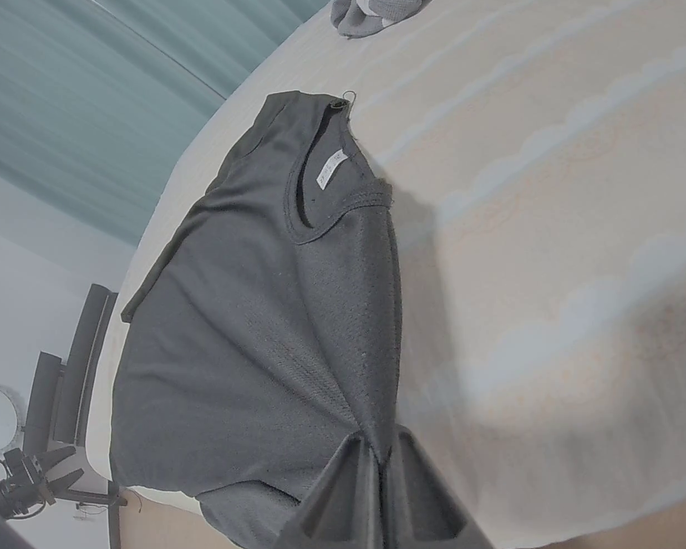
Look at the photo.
[request] Work out how far the spot at (389, 76) is from the camera's viewpoint.
[reply] approximately 232 mm
[request] If I'm looking through this camera, how far away is the spot at (343, 34)?
[reply] approximately 361 mm
[request] Find the real distance, not the image one, between the spot at (589, 202) and the spot at (343, 34).
[reply] approximately 444 mm
[request] checking depth order, the spot at (578, 273) or the spot at (232, 182) nearer the camera?
[reply] the spot at (578, 273)
[request] Give the range difference of the spot at (193, 179) relative to the spot at (589, 202).
[reply] approximately 576 mm
[request] distance camera the spot at (543, 113)
[reply] approximately 114 mm
